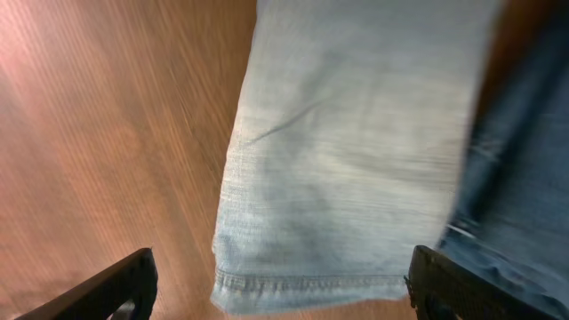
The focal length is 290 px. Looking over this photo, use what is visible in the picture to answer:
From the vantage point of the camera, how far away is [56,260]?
192 mm

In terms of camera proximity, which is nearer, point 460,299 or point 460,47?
point 460,299

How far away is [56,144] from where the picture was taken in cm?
17.7

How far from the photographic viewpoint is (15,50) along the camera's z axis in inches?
6.45

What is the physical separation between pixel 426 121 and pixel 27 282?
0.923ft

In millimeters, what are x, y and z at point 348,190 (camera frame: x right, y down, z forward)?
(39, 18, 176)

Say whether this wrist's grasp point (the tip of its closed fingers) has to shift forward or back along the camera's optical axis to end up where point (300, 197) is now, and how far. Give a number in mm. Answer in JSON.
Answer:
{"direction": "forward", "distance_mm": 75}

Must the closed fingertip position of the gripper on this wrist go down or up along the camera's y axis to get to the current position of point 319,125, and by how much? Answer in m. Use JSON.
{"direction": "up", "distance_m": 0.053}

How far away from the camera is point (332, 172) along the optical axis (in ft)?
0.563

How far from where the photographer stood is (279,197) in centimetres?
16.7

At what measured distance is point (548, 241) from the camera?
0.590 ft

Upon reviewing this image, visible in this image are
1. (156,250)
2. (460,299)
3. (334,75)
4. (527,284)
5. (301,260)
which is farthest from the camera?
(527,284)

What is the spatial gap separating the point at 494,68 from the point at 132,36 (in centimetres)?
24.8

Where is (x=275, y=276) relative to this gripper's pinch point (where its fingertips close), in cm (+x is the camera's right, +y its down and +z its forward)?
(-0.5, 3.7, 8.1)

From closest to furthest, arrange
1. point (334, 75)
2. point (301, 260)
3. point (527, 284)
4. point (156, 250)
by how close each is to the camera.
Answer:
point (334, 75), point (301, 260), point (156, 250), point (527, 284)

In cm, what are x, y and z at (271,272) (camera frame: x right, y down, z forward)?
(-0.8, 6.8, 17.5)

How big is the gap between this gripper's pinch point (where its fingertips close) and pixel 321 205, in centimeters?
8.3

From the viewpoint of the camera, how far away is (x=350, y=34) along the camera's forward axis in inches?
5.99

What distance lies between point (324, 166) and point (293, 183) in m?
0.021

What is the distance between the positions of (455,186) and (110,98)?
233 mm

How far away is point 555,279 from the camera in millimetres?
185

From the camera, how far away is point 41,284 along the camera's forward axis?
19.3cm

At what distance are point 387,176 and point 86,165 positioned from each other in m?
0.191

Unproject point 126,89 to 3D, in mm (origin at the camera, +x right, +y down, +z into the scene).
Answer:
(-98, -44, 178)

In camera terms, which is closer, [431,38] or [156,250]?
[431,38]

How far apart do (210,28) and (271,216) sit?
12.2 cm
